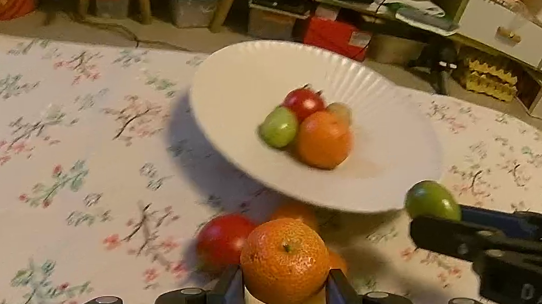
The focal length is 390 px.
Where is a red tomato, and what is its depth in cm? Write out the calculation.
Pixel: (221, 238)
Endpoints: (208, 270), (234, 213)
Size in the image = √((234 − 208)² + (270 − 213)²) = 63 px
Actual size ≈ 3.5 cm
Depth = focal length × actual size / size in the image = 390 × 3.5 / 63 = 21.7 cm
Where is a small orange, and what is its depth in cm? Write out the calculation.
Pixel: (285, 261)
Endpoints: (252, 294), (314, 232)
Size in the image = √((314 − 252)² + (294 − 232)²) = 88 px
Actual size ≈ 3.4 cm
Depth = focal length × actual size / size in the image = 390 × 3.4 / 88 = 15.1 cm
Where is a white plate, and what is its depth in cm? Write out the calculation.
Pixel: (238, 84)
Endpoints: (193, 81), (440, 172)
Size in the image = √((440 − 193)² + (172 − 81)²) = 263 px
Actual size ≈ 19.9 cm
Depth = focal length × actual size / size in the image = 390 × 19.9 / 263 = 29.5 cm
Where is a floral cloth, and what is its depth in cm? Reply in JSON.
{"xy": [53, 176], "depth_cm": 23.4}
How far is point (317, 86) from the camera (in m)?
0.36
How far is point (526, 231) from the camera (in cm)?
17.7
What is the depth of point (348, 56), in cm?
122.2
